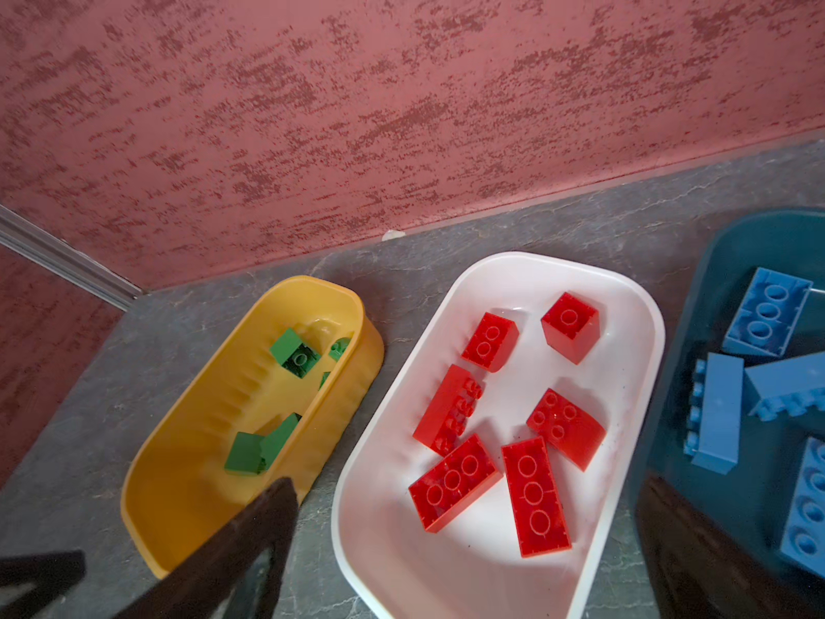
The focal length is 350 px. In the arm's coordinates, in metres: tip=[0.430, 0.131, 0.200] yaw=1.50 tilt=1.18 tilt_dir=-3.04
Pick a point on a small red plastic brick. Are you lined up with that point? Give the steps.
Small red plastic brick: pixel (465, 473)
Where the gripper would land if lowered vertically: (556, 553)
Offset right in the image ≈ -0.056 m
Offset up in the image ≈ 0.047 m
Image right, in the arm's axes = (cos(yaw), sin(yaw)) = (cos(1.50), sin(1.50)) = (0.071, 0.997)
Image up, in the arm's axes = (-sin(yaw), cos(yaw)) = (-0.997, 0.071)
Move = offset right × image right + offset up × image up = -0.056 × (0.071, 0.997) + 0.047 × (-0.997, 0.071) = (-0.051, -0.052) m
Target = tip + move = (0.430, 0.131) + (-0.051, -0.052) = (0.379, 0.079) m
Distance to move = √((-0.051)² + (-0.052)²) = 0.073 m
Lined up (within 0.02 m)? 0.073 ≥ 0.02, so no
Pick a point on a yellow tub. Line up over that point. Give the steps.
Yellow tub: pixel (180, 497)
Where the gripper would land if lowered vertically: (556, 553)
Offset right in the image ≈ -0.350 m
Offset up in the image ≈ 0.053 m
Image right, in the arm's axes = (cos(yaw), sin(yaw)) = (cos(1.50), sin(1.50)) = (0.071, 0.997)
Image up, in the arm's axes = (-sin(yaw), cos(yaw)) = (-0.997, 0.071)
Move = offset right × image right + offset up × image up = -0.350 × (0.071, 0.997) + 0.053 × (-0.997, 0.071) = (-0.078, -0.345) m
Target = tip + move = (0.430, 0.131) + (-0.078, -0.345) = (0.352, -0.214) m
Distance to move = √((-0.078)² + (-0.345)²) = 0.354 m
Lined up before moving (within 0.02 m)? 0.354 ≥ 0.02, so no
